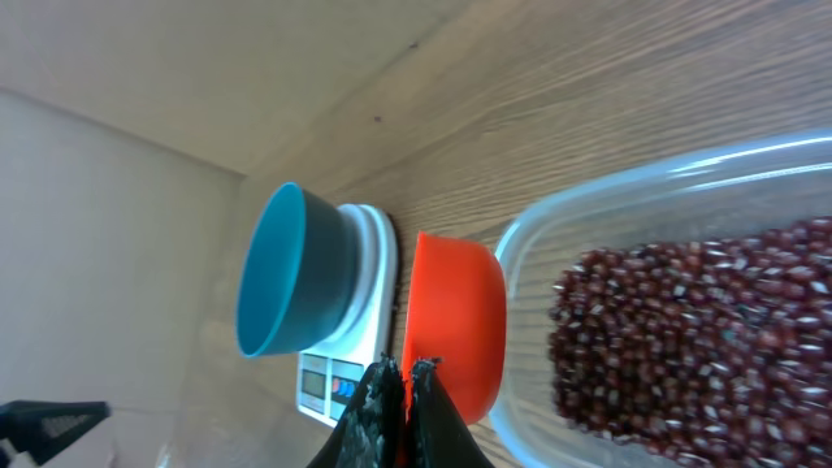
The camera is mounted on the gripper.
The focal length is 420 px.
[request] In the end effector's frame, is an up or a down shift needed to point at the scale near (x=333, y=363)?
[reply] down
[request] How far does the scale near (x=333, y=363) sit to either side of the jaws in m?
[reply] left: 0.080 metres
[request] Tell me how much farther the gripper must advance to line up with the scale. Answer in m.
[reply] 0.251 metres
